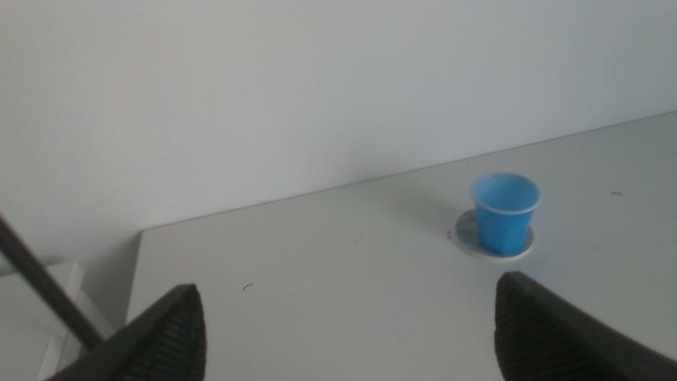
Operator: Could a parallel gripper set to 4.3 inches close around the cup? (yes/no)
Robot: Yes
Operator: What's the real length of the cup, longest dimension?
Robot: ~3.7 inches
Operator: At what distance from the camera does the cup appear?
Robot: ~21.3 inches
